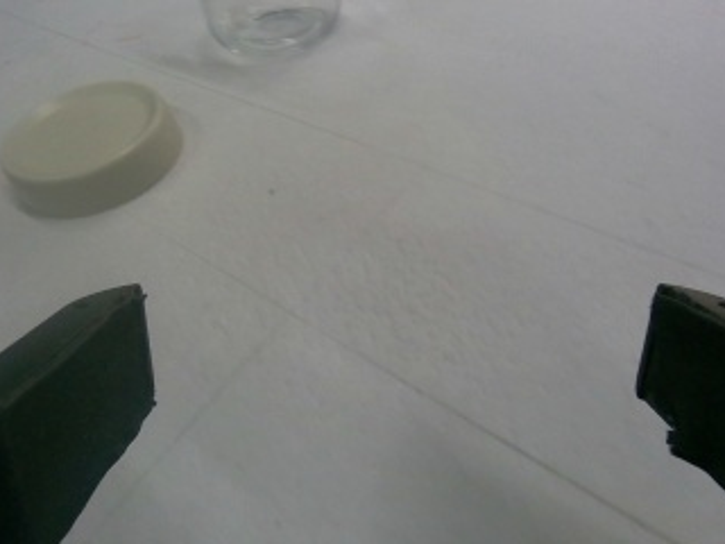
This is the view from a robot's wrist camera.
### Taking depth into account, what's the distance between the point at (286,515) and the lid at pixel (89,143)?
roughly 192 mm

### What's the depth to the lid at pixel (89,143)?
roughly 230 mm

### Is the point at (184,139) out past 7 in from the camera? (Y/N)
Y

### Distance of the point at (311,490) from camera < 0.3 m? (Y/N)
Y

